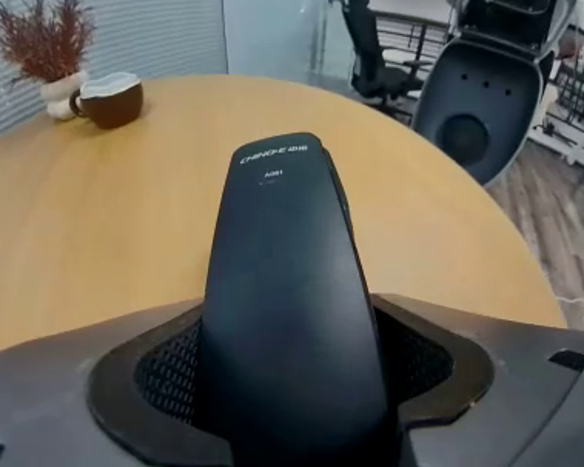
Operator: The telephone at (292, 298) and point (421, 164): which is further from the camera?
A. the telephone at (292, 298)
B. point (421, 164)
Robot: B. point (421, 164)
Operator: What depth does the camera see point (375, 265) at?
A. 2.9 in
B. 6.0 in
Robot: B. 6.0 in
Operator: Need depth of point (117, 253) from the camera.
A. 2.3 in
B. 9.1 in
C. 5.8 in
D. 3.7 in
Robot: C. 5.8 in
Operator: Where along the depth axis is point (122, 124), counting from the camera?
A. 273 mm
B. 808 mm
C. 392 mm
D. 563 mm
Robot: A. 273 mm
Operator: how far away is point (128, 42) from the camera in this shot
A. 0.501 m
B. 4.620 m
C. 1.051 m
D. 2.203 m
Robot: A. 0.501 m
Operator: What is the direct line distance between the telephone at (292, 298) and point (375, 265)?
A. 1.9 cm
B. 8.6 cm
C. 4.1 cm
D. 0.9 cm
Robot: B. 8.6 cm
